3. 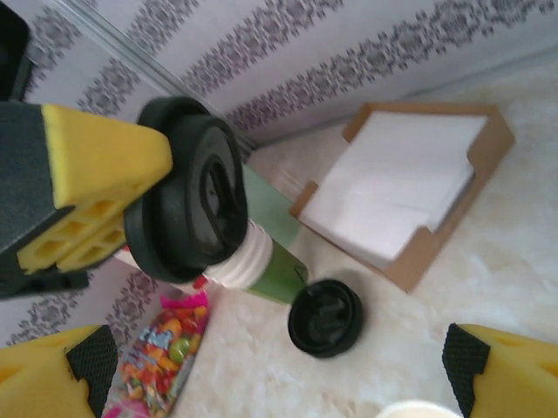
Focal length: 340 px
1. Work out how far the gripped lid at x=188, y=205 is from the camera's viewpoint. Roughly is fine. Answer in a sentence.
By my estimate, the gripped lid at x=188, y=205 is 131 millimetres from the camera.
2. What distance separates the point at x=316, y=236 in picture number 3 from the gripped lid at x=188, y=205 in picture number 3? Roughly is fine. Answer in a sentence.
Going straight from the point at x=316, y=236 in picture number 3 to the gripped lid at x=188, y=205 in picture number 3 covers 406 millimetres.
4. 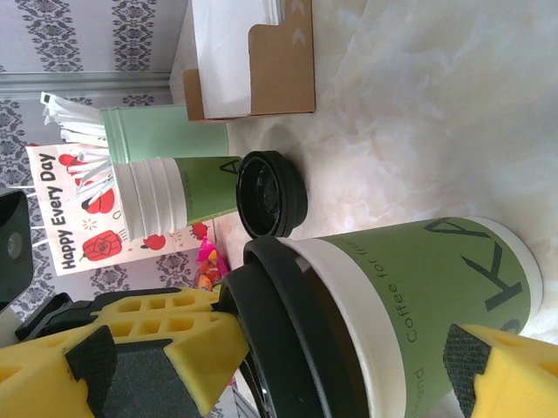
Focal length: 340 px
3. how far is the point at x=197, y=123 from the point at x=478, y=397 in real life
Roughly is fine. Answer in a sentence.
The point at x=478, y=397 and the point at x=197, y=123 are 453 millimetres apart.
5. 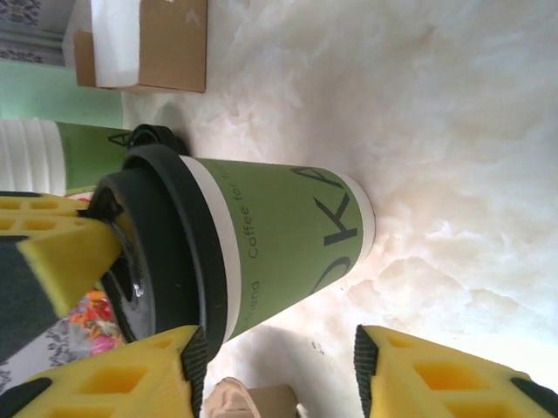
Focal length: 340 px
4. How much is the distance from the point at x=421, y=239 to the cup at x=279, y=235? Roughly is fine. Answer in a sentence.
A string stretched from the point at x=421, y=239 to the cup at x=279, y=235 would measure 79 millimetres.
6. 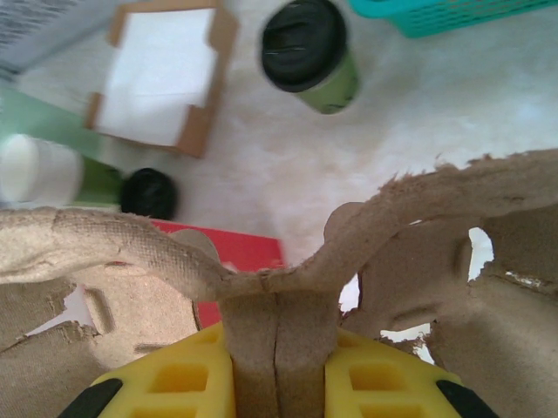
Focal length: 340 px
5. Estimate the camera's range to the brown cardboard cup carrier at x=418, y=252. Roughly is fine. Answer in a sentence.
The picture puts the brown cardboard cup carrier at x=418, y=252 at a depth of 100 millimetres.
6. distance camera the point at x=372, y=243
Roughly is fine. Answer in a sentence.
The camera sees the point at x=372, y=243 at a depth of 70 millimetres.
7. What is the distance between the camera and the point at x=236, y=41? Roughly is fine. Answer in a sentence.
Measured from the camera, the point at x=236, y=41 is 491 millimetres away.
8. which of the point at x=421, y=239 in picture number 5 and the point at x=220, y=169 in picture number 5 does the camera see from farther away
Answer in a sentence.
Between the point at x=421, y=239 in picture number 5 and the point at x=220, y=169 in picture number 5, the object deeper in the scene is the point at x=421, y=239 in picture number 5.
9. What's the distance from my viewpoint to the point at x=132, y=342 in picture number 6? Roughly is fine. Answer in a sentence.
The estimated depth of the point at x=132, y=342 in picture number 6 from the camera is 113 millimetres.
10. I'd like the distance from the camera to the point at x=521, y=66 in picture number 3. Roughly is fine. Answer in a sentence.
The estimated depth of the point at x=521, y=66 in picture number 3 from the camera is 418 millimetres.
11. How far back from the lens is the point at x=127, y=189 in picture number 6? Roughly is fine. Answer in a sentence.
In camera coordinates, the point at x=127, y=189 in picture number 6 has a depth of 504 millimetres.
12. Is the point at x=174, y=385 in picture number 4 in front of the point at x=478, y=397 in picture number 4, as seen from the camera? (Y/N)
N
